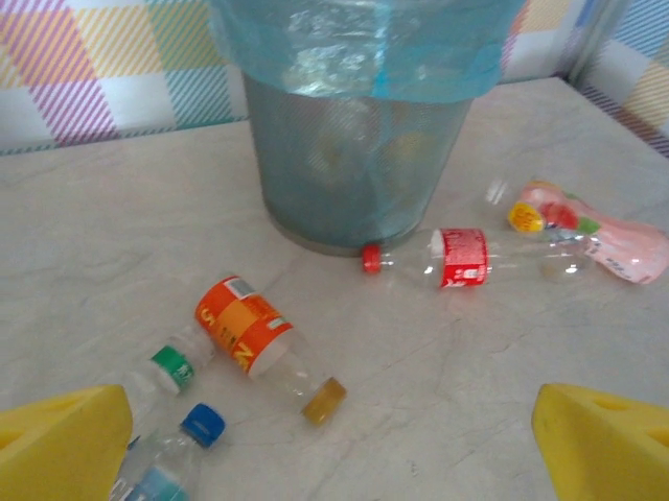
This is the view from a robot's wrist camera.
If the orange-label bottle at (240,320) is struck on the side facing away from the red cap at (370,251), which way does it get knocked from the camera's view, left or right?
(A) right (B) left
(A)
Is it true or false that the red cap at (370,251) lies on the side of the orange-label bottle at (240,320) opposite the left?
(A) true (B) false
(A)
